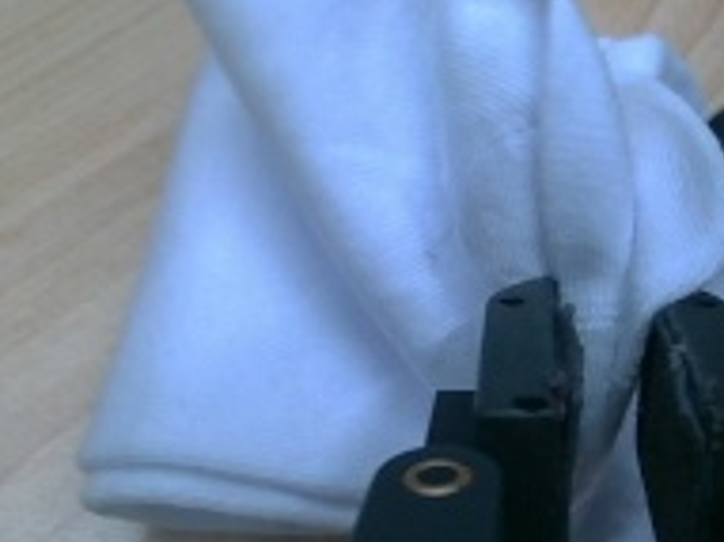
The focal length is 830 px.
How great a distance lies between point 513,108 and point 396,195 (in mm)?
17

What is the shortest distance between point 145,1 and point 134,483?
112 millimetres

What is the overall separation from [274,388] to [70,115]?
90 millimetres

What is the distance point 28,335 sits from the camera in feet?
0.46

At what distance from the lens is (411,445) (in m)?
0.10

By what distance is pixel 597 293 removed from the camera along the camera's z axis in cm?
8.7

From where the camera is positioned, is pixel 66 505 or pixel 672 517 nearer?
pixel 672 517

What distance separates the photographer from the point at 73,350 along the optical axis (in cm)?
13.9

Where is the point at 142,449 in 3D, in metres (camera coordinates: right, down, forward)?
(-0.025, 0.021, 0.101)

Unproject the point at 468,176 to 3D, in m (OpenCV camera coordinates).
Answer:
(0.012, -0.010, 0.091)

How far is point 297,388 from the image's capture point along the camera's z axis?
0.10 metres

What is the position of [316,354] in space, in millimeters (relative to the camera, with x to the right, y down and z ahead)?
(-5, 10, 100)

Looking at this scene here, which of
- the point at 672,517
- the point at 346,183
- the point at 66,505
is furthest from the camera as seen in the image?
the point at 66,505

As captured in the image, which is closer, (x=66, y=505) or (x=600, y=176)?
(x=600, y=176)

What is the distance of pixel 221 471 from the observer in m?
0.10

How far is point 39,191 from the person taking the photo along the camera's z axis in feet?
0.51

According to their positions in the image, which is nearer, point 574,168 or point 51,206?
point 574,168

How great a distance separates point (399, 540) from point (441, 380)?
33mm

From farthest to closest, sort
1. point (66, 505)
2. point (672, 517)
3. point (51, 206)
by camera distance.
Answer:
point (51, 206) > point (66, 505) > point (672, 517)

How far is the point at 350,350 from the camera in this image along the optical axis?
10.0 centimetres

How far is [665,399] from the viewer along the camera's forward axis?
0.259ft

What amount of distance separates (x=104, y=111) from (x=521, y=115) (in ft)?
0.33

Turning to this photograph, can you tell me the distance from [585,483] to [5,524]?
8.3 centimetres
